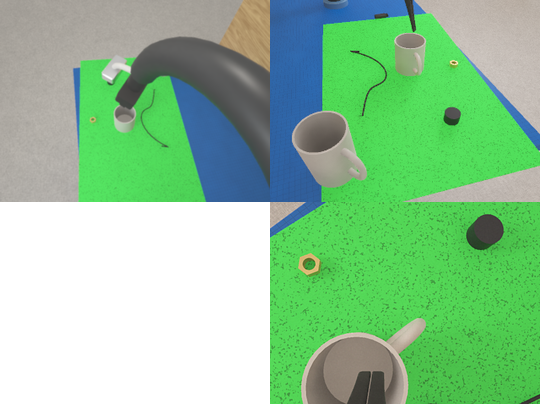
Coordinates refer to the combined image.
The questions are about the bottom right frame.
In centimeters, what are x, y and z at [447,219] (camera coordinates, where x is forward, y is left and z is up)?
(27.9, -4.7, 9.2)

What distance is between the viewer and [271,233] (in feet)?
0.816

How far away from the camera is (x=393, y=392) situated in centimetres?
21.2

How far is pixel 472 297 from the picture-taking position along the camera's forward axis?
273 millimetres

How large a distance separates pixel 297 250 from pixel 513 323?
0.785 feet

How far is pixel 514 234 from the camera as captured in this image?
289mm

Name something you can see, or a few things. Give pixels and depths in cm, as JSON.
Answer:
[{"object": "nut", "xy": [306, 259], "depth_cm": 24.3}, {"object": "mug", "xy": [355, 358], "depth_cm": 24.3}, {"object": "cap", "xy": [485, 232], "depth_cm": 26.1}]

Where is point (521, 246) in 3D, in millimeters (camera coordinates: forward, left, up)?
(289, -130, 64)

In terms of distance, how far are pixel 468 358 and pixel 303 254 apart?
0.661ft

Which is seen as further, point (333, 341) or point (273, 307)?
point (273, 307)

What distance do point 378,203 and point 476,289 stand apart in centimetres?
14.0

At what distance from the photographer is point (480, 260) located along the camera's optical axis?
0.279 m

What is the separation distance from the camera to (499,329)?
0.897ft

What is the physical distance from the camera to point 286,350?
0.237 m

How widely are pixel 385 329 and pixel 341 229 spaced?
0.372 ft

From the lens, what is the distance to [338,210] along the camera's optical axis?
261 mm
